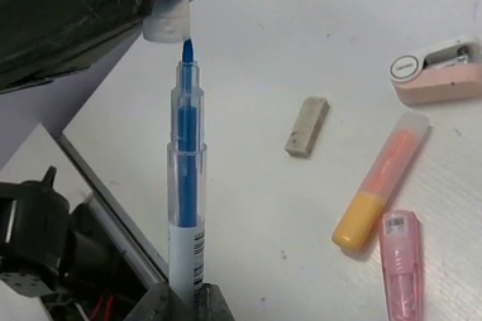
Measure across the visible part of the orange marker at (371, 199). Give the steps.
Physical size ≈ 11.9 cm
Endpoints: (344, 248), (418, 115)
Apparent size = √((418 − 344)² + (248 − 115)²) = 152 px
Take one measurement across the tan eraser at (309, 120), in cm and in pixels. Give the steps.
Physical size ≈ 5.6 cm
Endpoints: (296, 156), (319, 98)
Apparent size = √((319 − 296)² + (156 − 98)²) = 62 px
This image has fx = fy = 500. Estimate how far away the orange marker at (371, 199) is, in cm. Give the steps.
Distance from the camera = focal length × physical size ÷ apparent size = 500 × 11.9 ÷ 152 = 39.1 cm
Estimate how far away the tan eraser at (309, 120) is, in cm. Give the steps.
Distance from the camera = focal length × physical size ÷ apparent size = 500 × 5.6 ÷ 62 = 45.2 cm
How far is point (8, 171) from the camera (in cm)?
70.2
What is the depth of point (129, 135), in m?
0.58
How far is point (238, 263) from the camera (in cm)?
43.2
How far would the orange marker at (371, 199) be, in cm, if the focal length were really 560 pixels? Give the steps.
Distance from the camera = focal length × physical size ÷ apparent size = 560 × 11.9 ÷ 152 = 43.8 cm
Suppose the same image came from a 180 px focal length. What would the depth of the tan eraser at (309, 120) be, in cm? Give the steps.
Distance from the camera = focal length × physical size ÷ apparent size = 180 × 5.6 ÷ 62 = 16.3 cm
